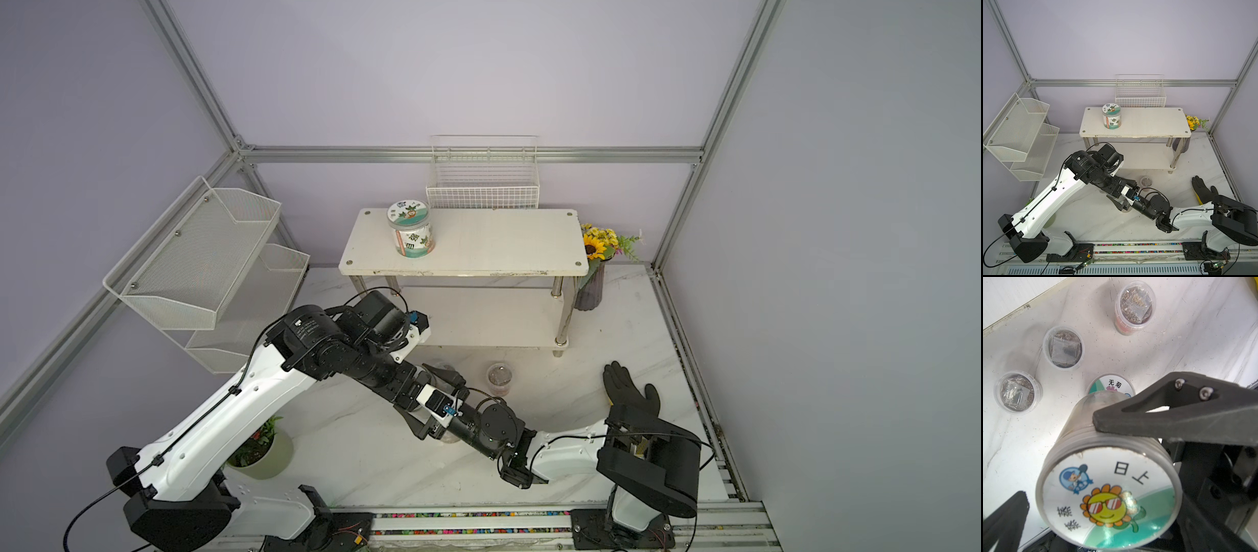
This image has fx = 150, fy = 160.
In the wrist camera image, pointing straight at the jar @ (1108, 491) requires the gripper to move up.
